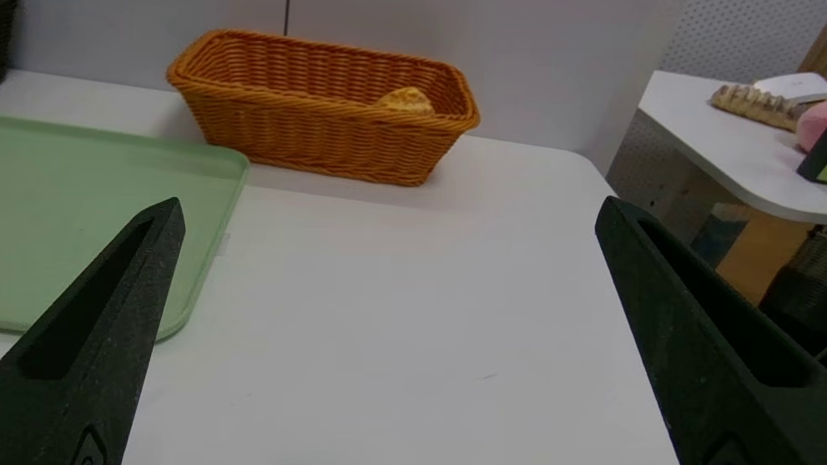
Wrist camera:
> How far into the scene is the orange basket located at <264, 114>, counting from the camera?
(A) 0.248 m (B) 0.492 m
(B)
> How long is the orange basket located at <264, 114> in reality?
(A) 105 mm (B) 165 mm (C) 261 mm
(C)
